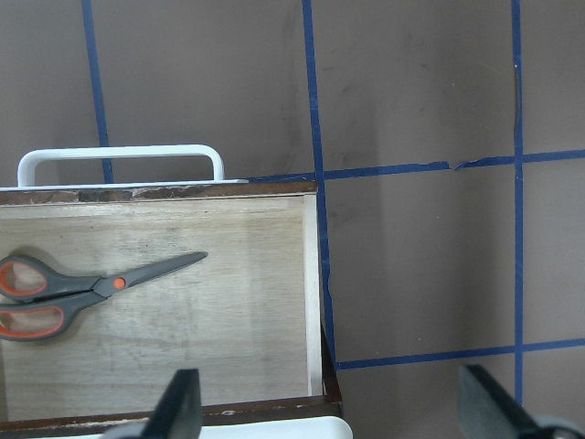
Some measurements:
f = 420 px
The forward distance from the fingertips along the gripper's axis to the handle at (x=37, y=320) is 21 cm.
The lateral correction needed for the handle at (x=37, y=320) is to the left.
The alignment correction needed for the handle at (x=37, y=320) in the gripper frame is 24 cm to the left and 5 cm down.
